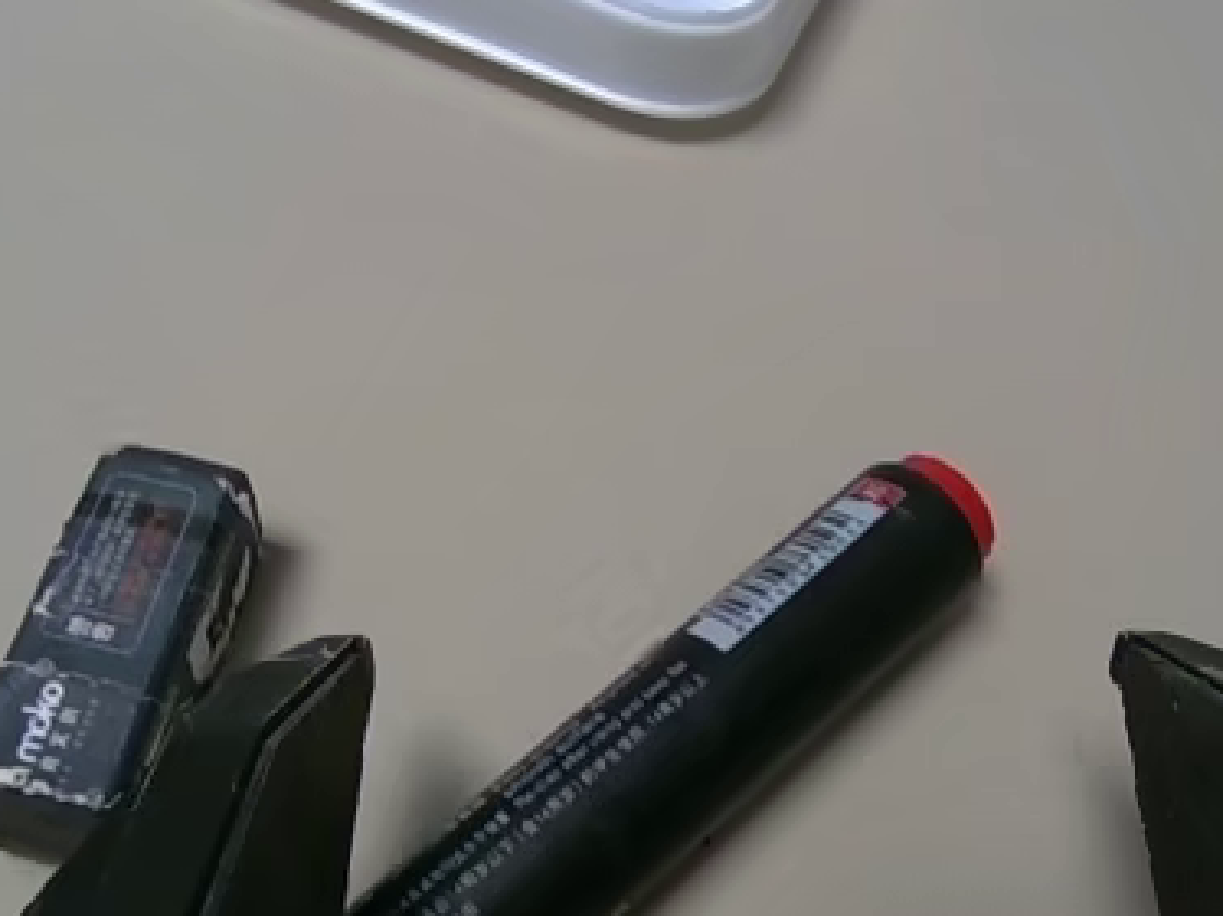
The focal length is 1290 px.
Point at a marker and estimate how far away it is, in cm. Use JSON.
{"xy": [665, 740], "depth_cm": 12.8}
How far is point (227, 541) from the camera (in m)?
0.140
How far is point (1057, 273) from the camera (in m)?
0.180
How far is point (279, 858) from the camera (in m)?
0.093
